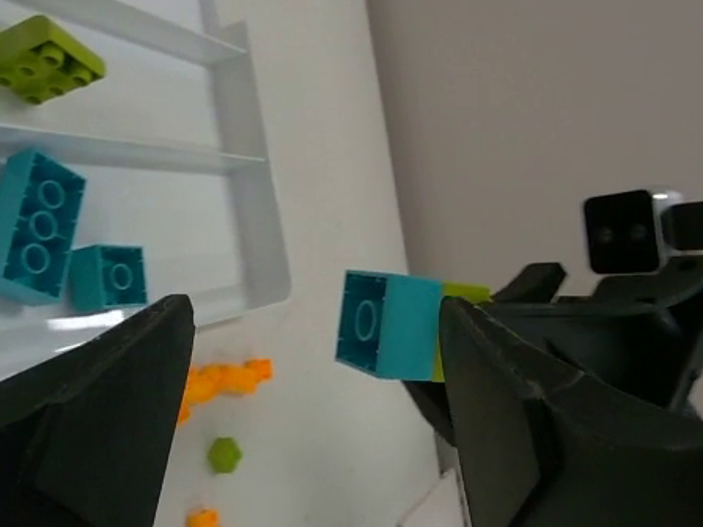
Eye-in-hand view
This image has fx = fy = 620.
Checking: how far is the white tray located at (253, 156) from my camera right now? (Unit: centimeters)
43.9 centimeters.
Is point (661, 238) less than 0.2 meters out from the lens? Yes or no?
No.
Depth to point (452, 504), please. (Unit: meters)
0.763 meters.
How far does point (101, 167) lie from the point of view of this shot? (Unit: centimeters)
33.7 centimeters.
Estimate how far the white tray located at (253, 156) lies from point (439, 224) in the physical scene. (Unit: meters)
0.396 meters.
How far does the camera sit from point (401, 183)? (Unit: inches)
31.9 inches.
